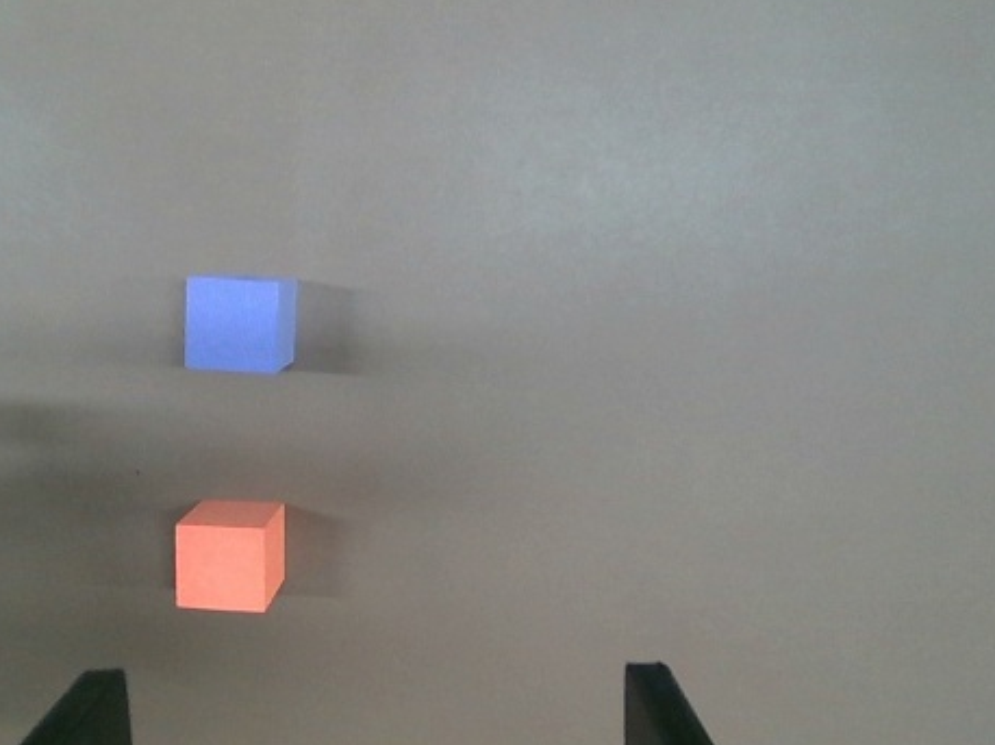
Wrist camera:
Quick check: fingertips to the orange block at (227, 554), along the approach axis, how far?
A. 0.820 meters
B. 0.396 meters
B
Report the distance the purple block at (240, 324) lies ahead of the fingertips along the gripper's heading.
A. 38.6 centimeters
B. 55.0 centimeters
A
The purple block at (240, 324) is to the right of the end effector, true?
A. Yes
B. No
B
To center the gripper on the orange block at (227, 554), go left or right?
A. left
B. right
A
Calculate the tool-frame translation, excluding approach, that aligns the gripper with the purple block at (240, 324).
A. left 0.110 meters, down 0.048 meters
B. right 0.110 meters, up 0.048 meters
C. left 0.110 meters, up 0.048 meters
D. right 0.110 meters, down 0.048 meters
C
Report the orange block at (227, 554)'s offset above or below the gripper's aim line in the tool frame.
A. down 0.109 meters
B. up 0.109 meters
A
